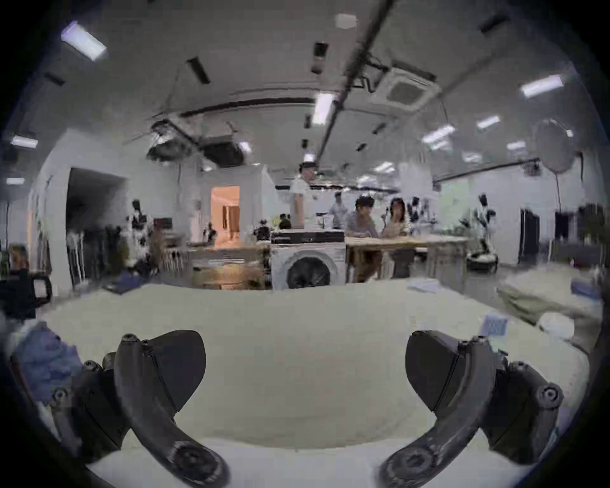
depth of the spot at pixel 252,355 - 15.0 inches
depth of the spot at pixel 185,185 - 195.7 inches
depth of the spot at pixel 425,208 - 215.5 inches
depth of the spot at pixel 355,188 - 298.5 inches
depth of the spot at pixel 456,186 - 138.6 inches
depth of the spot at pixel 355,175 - 295.0 inches
